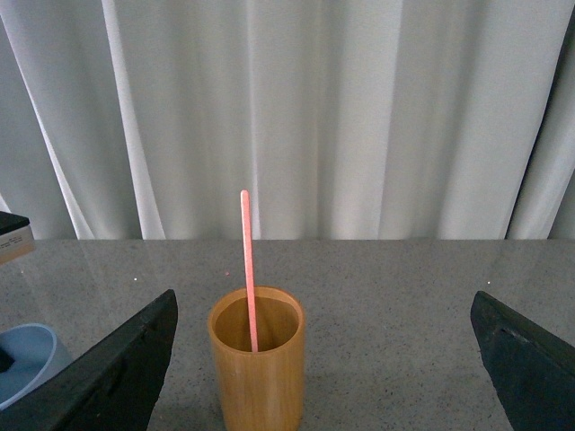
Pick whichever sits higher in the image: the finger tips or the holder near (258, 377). the finger tips
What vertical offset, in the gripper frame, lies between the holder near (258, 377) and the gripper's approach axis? 175 mm down
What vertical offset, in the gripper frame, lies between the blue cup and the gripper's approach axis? 189 mm down
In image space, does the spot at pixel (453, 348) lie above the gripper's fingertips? no
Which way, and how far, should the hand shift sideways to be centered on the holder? 31 mm to the left
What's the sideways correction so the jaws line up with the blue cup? 237 mm to the left
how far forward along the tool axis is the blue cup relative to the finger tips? 134 mm
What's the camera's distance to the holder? 278 mm
